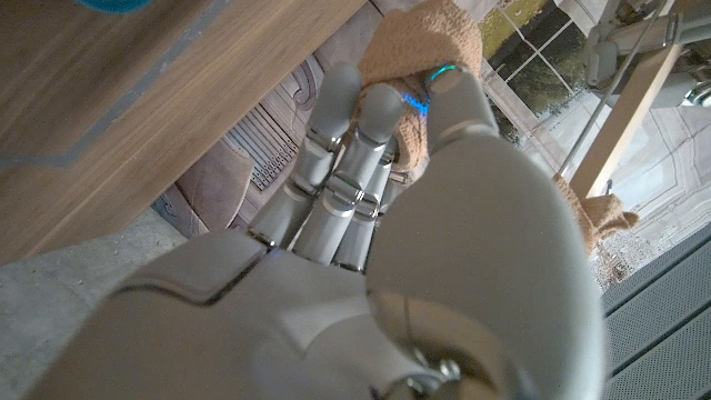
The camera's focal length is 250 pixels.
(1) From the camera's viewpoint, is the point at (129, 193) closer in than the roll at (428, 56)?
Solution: no
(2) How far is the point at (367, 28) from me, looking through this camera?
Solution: Roughly 53.0 centimeters from the viewpoint.
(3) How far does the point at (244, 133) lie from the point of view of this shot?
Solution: It's about 56.4 centimeters away.
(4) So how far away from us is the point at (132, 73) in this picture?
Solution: The camera is 26.3 centimeters from the point at (132, 73).
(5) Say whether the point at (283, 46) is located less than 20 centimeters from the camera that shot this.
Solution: no
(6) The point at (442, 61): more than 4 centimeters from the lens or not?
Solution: yes
